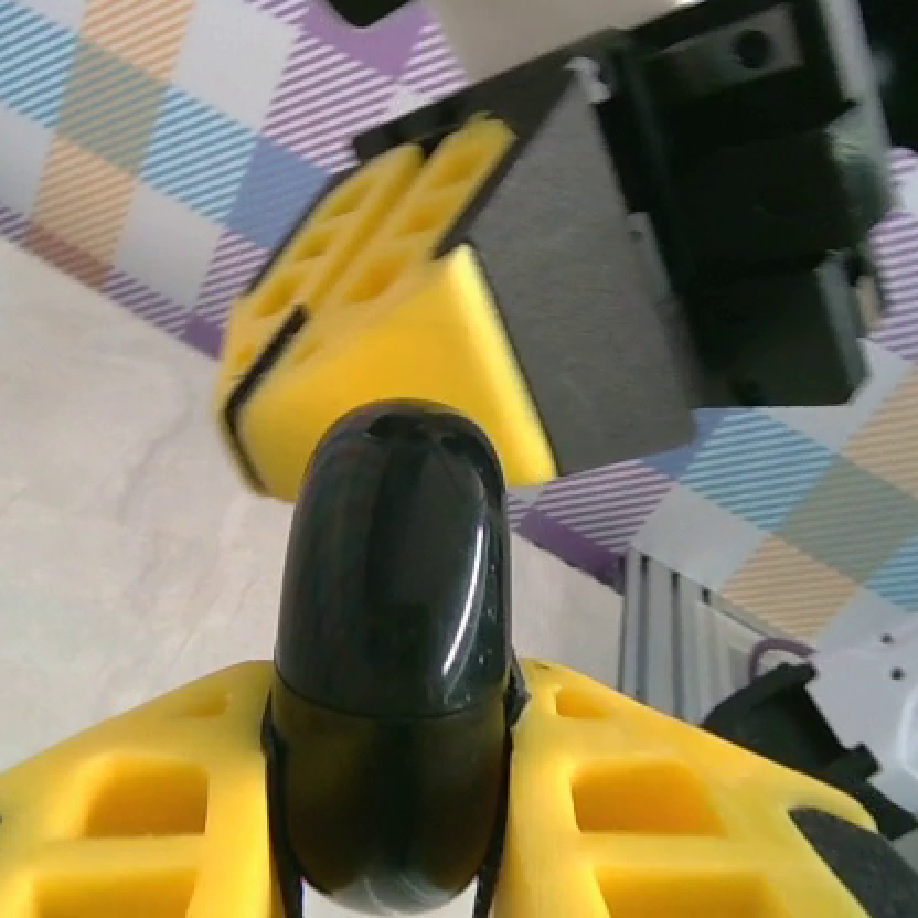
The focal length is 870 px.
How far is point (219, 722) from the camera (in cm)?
7.3
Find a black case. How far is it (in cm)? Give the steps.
Location: (393, 588)
Edges: (278, 640), (516, 668)
Apparent size = √((516 - 278)² + (668 - 640)²) = 240 px
True size ≈ 2.0 cm
Distance from the camera = focal length × true size / apparent size = 870 × 2.0 / 240 = 7.2 cm
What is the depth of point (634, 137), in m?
0.141
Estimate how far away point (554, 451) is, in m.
0.117
